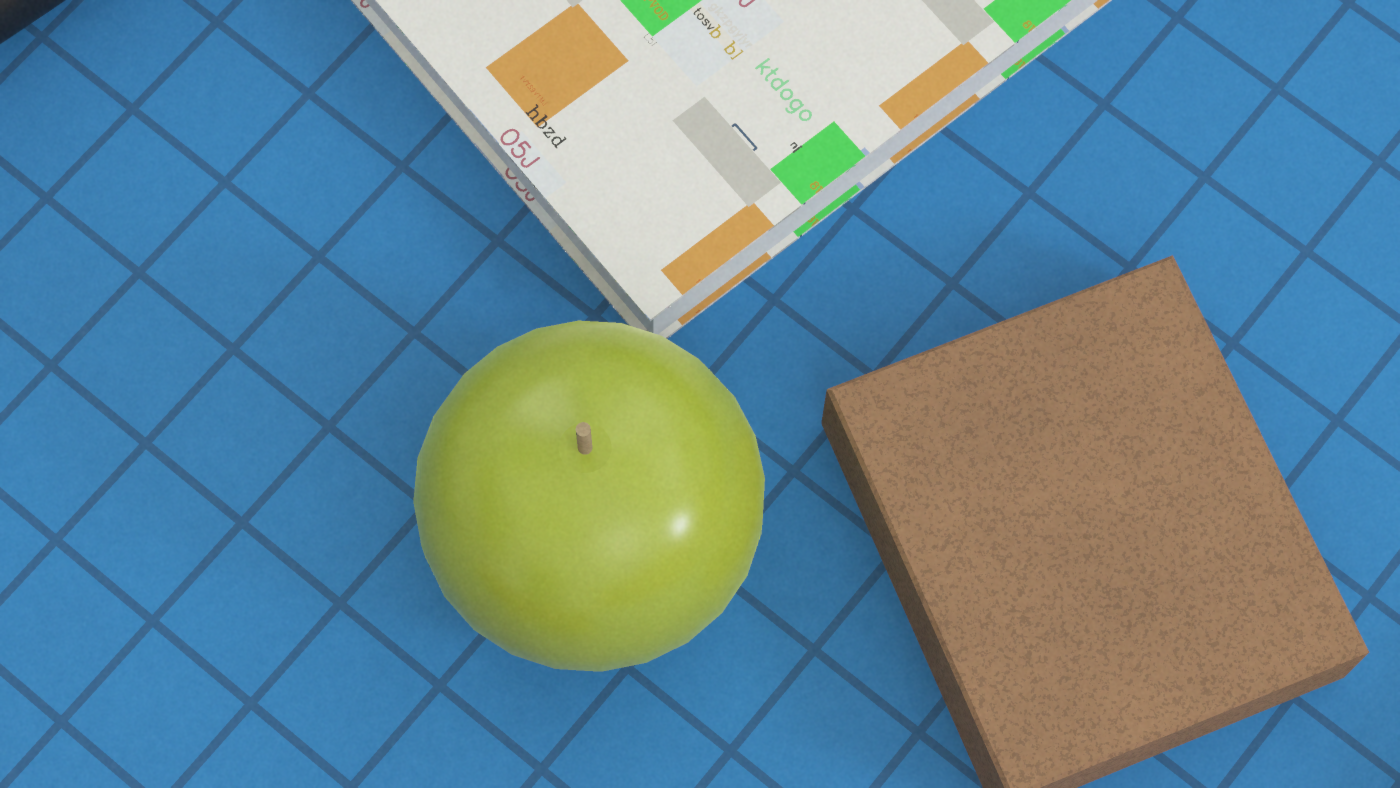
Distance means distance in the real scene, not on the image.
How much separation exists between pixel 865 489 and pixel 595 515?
65 mm

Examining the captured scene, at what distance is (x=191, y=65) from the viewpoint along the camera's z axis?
0.564 meters

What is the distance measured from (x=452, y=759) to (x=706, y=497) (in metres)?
0.077

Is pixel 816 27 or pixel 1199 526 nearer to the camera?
pixel 1199 526

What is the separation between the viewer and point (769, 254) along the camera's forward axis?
1.808ft

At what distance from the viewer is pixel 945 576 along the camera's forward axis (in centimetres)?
50.9

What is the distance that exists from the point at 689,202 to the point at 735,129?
0.017 metres

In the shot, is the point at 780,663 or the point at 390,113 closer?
the point at 780,663

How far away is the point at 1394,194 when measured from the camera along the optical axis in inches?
21.94

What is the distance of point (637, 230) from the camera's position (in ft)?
1.754

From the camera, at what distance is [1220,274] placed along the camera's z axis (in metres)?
0.552

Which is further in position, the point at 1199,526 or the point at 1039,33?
the point at 1039,33

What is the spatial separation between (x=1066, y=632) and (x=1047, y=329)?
0.058 m

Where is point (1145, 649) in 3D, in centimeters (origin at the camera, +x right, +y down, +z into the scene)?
(8.0, 4.6, 50.5)

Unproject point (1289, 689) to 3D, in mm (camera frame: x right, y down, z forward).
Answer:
(106, 53, 510)

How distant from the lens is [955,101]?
21.95 inches

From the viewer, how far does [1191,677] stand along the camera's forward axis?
50.3cm

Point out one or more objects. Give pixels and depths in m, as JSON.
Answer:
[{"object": "box", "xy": [1089, 533], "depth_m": 0.512}]
